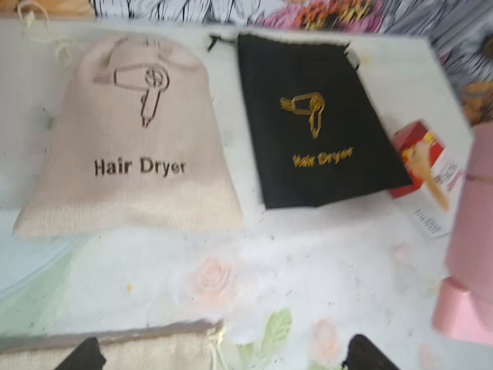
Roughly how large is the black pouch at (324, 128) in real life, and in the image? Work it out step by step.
Real span ≈ 24.0 cm
Edge pixels: (307, 43), (339, 200)
Apparent span = √((339 - 307)² + (200 - 43)²) = 160 px
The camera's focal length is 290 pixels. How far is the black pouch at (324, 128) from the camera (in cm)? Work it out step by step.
Distance = focal length × real span / apparent span = 290 × 24.0 / 160 = 43.5 cm
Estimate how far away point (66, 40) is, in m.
0.357
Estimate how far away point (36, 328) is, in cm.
25.8
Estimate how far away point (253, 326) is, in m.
0.320
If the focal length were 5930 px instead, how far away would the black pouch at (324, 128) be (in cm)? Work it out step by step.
Distance = focal length × real span / apparent span = 5930 × 24.0 / 160 = 889.5 cm
